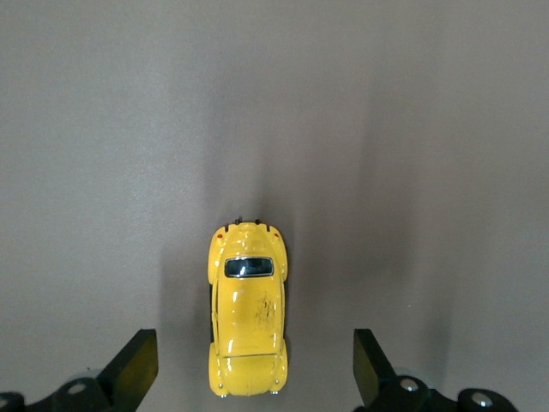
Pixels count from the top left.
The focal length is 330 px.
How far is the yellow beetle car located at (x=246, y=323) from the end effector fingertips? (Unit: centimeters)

0.8 centimeters.

